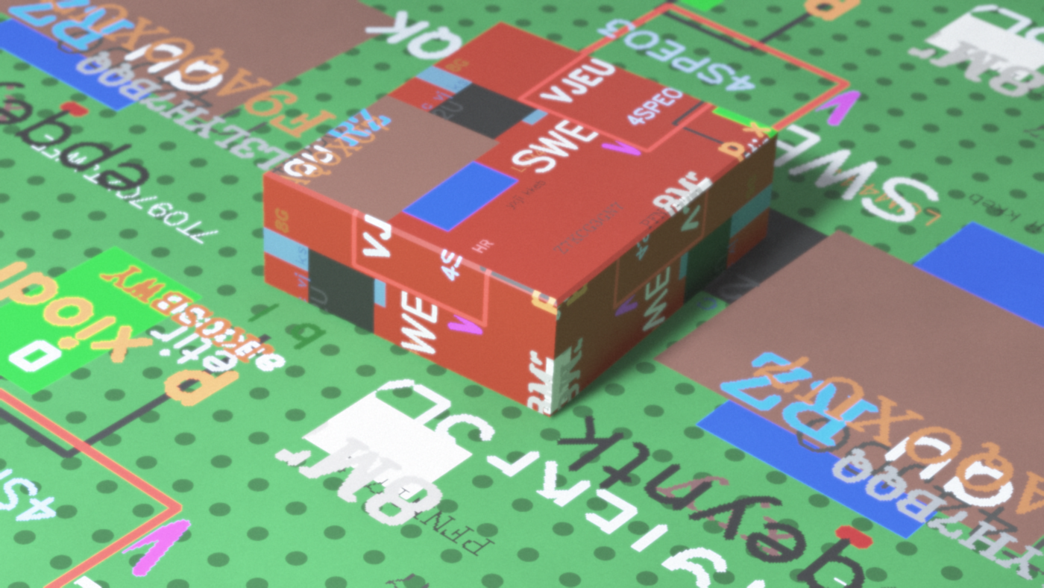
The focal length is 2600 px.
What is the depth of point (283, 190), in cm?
52.6
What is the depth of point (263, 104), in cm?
60.3
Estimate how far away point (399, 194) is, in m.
0.52
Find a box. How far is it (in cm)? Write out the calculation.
Location: (519, 213)
Endpoints: (343, 122), (699, 291)
Apparent size = √((699 - 343)² + (291 - 122)²) = 394 px
True size ≈ 8.2 cm
Distance = focal length × true size / apparent size = 2600 × 8.2 / 394 = 54.1 cm
